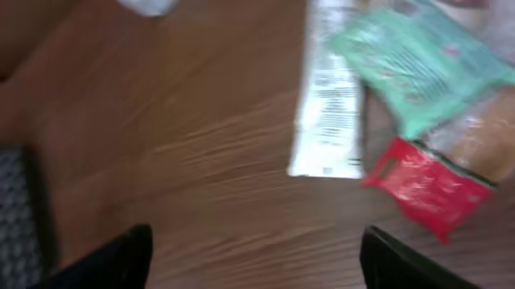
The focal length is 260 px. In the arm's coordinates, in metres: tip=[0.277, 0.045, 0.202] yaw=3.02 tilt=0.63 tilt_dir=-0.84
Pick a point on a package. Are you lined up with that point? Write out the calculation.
Package: at (431, 68)
Going straight down, the gripper lands at: (349, 172)
Gap right in the picture ≈ 0.066 m
Gap up in the picture ≈ 0.090 m
Picture right, in the arm's axes = (cos(yaw), sin(yaw)) = (cos(3.02), sin(3.02)) = (-0.993, 0.121)
Picture up, in the arm's axes = (-sin(yaw), cos(yaw)) = (-0.121, -0.993)
Move = gap right * picture right + gap up * picture up = 0.066 * (-0.993, 0.121) + 0.090 * (-0.121, -0.993) = (-0.076, -0.081) m
Target = tip + move = (0.277, 0.045) + (-0.076, -0.081) = (0.201, -0.036) m
Length of the move = sqrt((-0.076)^2 + (-0.081)^2) = 0.111 m
Lined up (within 0.02 m)? 0.111 >= 0.02, so no
